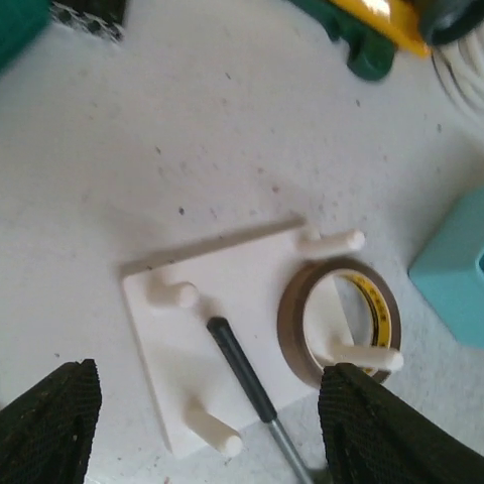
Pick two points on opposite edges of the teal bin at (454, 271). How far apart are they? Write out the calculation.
Physical size: about 14.3 cm
Opposite edges: (468, 194), (468, 344)
Apparent size = 344 - 194 = 150 px
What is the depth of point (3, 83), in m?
0.26
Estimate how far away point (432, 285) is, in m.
0.34
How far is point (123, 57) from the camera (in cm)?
28.9
